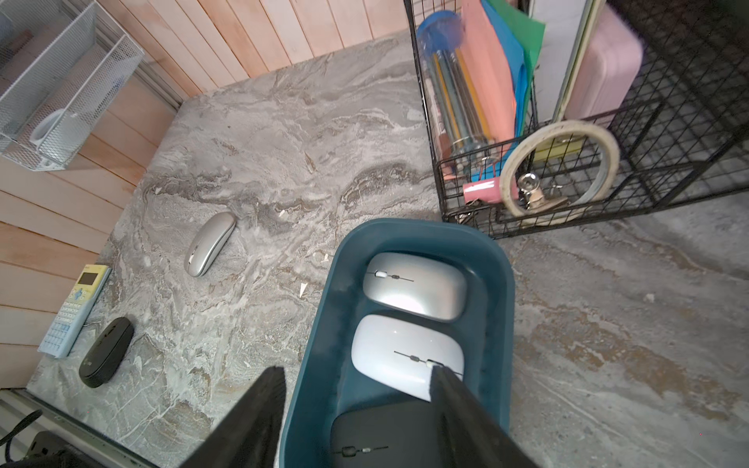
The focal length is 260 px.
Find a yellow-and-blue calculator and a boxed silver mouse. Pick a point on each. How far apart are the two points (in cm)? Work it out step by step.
Yellow-and-blue calculator: at (75, 309), depth ≈ 49.9 cm
Boxed silver mouse: at (415, 286), depth ≈ 26.9 cm
Gap across the image ≈ 60.6 cm
Depth gap = 49.9 - 26.9 = 23.0 cm
Distance = sqrt(gap across the image^2 + depth gap^2) = sqrt(60.6^2 + 23.0^2) = 64.8 cm
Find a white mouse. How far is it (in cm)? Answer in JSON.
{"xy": [405, 357], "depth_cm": 24.5}
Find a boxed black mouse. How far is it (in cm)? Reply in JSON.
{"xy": [381, 442], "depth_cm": 22.8}
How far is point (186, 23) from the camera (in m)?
0.591
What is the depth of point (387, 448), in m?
0.225
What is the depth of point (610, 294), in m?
0.233
